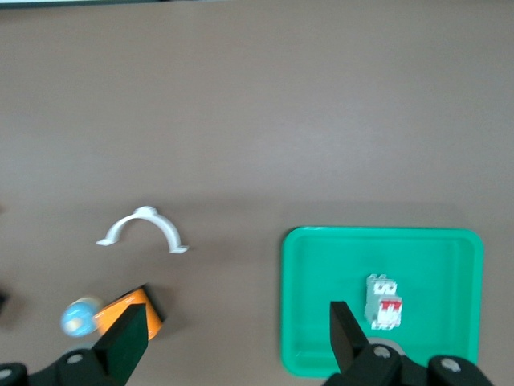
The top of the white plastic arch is 18mm above the table.
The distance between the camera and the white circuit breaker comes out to 483mm.
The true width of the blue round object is 53mm.
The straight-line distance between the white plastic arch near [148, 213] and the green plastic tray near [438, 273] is 520mm.
